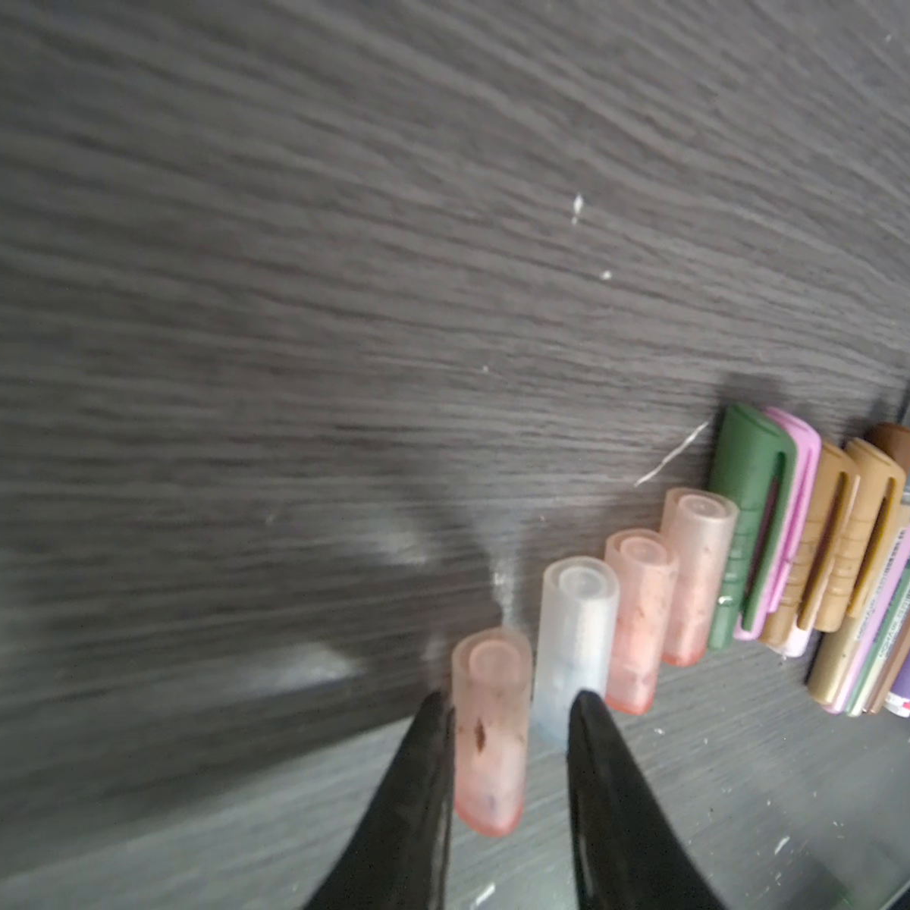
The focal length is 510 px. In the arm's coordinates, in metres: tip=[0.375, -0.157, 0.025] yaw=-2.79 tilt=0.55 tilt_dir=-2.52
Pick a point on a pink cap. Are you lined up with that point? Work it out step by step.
Pink cap: at (491, 740)
Going straight down, the gripper lands at: (504, 727)
Offset right in the picture ≈ -0.003 m
Offset up in the picture ≈ -0.002 m
Picture right, in the arm's axes = (cos(yaw), sin(yaw)) = (cos(-2.79), sin(-2.79)) = (-0.939, -0.344)
Picture up, in the arm's axes = (-sin(yaw), cos(yaw)) = (0.344, -0.939)
Move = offset right * picture right + offset up * picture up = -0.003 * (-0.939, -0.344) + (-0.002) * (0.344, -0.939) = (0.002, 0.003) m
Target = tip + move = (0.375, -0.157) + (0.002, 0.003) = (0.377, -0.154) m
Distance to move = sqrt(0.002^2 + 0.003^2) = 0.004 m
Lined up (within 0.02 m)? 0.004 < 0.02, so yes
